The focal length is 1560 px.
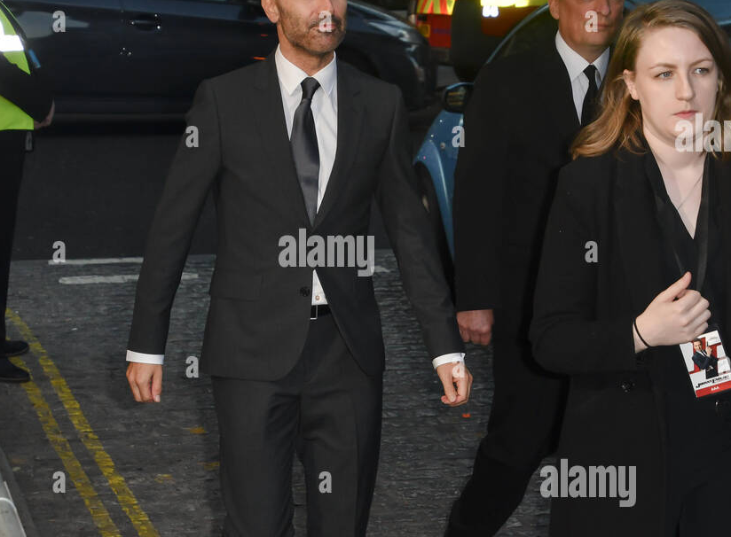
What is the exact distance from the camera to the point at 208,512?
5871mm

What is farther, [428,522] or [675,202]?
[428,522]

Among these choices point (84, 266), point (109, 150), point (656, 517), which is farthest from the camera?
point (109, 150)

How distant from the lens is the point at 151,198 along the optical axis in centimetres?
1189

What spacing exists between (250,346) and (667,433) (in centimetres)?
123

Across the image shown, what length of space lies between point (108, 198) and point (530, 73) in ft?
24.3

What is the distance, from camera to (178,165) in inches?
165

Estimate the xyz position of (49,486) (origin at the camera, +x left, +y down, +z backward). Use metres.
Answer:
(1.25, 0.86, -6.14)

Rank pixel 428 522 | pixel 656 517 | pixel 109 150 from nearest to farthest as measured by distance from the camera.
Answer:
pixel 656 517 < pixel 428 522 < pixel 109 150

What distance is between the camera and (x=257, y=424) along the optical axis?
4.11 m

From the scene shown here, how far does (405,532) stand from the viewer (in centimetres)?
565

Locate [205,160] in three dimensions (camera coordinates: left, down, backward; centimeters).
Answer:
(43, -29, -416)

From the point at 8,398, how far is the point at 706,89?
457 centimetres

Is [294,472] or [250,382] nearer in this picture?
[250,382]

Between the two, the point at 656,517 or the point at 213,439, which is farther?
the point at 213,439

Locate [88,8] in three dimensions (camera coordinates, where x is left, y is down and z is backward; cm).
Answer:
(240, -226, -1351)

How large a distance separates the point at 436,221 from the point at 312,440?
12.2 ft

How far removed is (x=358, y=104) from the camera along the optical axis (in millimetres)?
4247

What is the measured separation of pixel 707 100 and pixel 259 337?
1.34 m

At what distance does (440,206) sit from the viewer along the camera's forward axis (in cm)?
766

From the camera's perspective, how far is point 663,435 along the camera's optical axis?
3344mm

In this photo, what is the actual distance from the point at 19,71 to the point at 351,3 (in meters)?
8.00

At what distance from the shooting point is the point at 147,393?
14.2 feet
